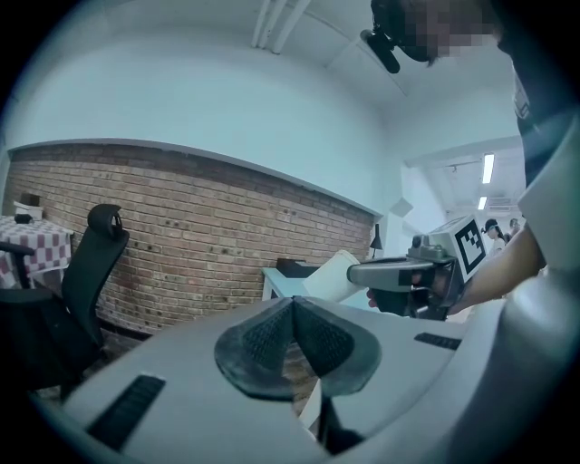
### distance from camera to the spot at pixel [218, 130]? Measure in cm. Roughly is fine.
It's about 68 centimeters away.

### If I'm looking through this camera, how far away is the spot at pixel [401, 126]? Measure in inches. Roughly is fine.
Depth: 49 inches.

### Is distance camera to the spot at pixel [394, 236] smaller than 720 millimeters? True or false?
false

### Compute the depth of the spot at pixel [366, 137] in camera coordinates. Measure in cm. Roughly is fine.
127 centimeters from the camera.

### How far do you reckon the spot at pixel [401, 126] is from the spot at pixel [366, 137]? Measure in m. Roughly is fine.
That's roughly 0.67 meters.

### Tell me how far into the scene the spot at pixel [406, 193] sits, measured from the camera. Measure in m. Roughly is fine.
Roughly 1.27 meters.

